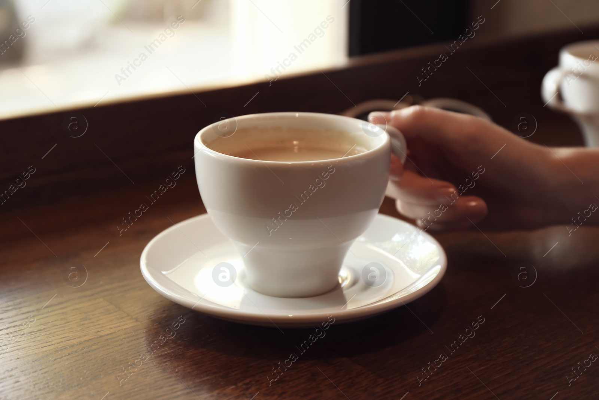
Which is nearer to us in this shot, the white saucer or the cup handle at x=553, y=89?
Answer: The white saucer
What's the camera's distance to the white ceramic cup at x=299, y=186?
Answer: Roughly 390 millimeters
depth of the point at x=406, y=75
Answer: Roughly 719 millimeters
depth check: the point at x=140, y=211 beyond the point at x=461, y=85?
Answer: Nope
